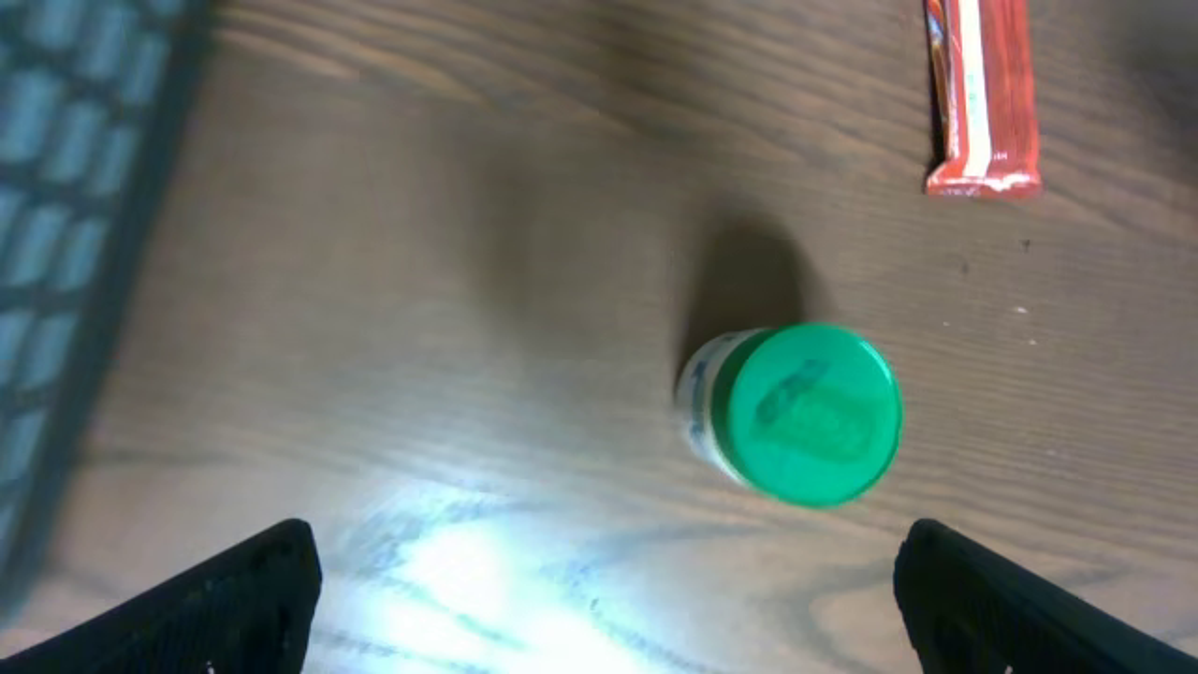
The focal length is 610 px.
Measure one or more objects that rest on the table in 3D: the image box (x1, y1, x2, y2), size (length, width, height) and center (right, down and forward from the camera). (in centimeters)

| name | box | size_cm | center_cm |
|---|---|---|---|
| green lid container | [676, 324, 902, 507] | [6.8, 6.2, 8.5] | [7.0, 2.8, 25.5] |

